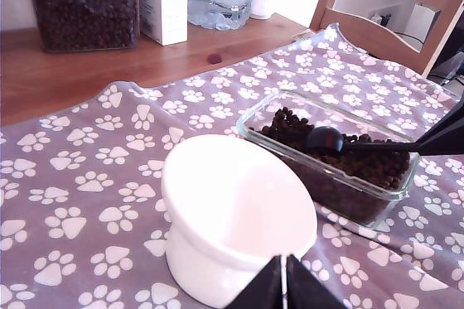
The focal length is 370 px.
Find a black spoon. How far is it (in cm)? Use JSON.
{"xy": [326, 138], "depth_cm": 40.2}
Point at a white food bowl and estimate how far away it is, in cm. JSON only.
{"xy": [232, 213], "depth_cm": 31.9}
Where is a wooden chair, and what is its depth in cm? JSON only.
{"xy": [374, 37], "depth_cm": 80.8}
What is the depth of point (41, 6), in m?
0.511
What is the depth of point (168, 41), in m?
0.648
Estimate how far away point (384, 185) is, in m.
0.369
